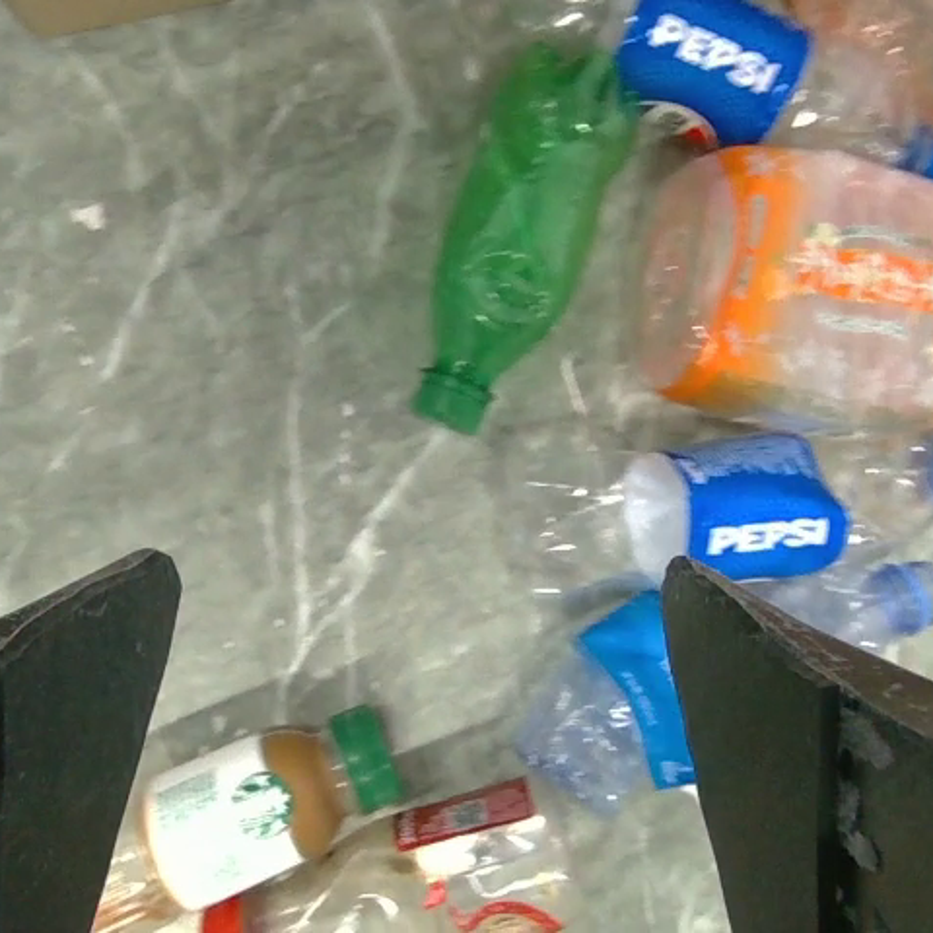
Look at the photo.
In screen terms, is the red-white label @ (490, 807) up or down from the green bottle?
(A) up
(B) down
B
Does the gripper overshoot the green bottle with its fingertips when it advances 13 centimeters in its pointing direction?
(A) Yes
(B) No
B
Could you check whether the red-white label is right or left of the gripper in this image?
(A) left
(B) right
B
